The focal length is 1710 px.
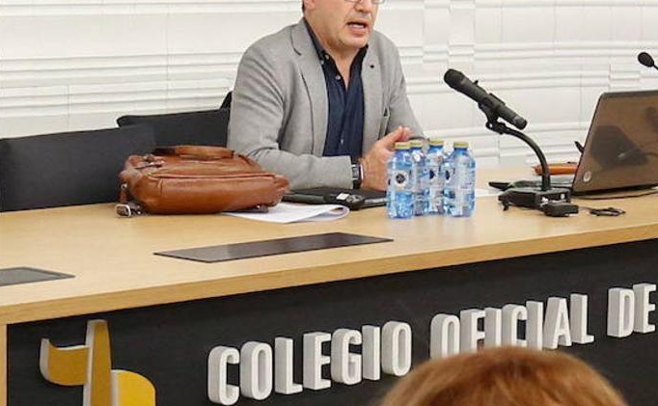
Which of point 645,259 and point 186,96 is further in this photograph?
point 186,96

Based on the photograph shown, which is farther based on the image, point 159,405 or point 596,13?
point 596,13

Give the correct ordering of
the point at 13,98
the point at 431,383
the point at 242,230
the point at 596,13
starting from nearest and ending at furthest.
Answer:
the point at 431,383 → the point at 242,230 → the point at 13,98 → the point at 596,13

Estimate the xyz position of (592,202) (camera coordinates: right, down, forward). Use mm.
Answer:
(649, -2, 4182)

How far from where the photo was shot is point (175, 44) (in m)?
5.72

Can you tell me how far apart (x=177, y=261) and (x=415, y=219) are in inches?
31.6

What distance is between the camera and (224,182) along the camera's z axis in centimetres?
385

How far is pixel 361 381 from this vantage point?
10.9 ft

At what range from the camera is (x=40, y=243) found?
3.43 meters

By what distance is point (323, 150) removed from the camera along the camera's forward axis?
4.83m

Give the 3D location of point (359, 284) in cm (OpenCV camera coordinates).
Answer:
(6, 16, 330)

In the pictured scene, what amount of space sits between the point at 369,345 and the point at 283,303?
237 mm

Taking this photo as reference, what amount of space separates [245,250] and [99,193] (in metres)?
0.95

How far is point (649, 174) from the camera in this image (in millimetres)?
4335

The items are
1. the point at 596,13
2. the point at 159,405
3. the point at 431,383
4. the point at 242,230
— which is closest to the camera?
the point at 431,383

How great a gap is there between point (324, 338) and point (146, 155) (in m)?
0.93

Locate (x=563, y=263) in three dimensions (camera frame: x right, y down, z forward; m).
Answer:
(0.51, 0.13, 3.68)

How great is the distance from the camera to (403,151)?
3844 millimetres

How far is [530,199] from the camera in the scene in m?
4.03

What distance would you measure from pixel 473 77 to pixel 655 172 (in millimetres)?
2247

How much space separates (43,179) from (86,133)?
19cm

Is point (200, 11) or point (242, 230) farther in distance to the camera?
point (200, 11)

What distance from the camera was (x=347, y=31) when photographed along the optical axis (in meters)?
4.70
